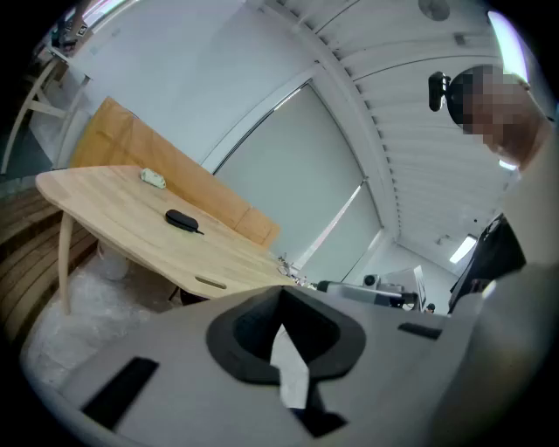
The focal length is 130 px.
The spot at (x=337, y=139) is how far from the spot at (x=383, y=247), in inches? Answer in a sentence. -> They're about 121 inches apart.
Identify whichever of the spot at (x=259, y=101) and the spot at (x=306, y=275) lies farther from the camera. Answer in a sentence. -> The spot at (x=306, y=275) is farther.
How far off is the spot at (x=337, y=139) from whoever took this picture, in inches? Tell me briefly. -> Maybe 59 inches.
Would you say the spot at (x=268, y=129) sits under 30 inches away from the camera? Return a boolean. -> False
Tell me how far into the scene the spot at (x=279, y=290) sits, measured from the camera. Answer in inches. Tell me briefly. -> Looks like 4 inches.
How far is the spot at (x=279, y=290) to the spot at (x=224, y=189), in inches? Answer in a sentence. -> I'd say 39 inches.
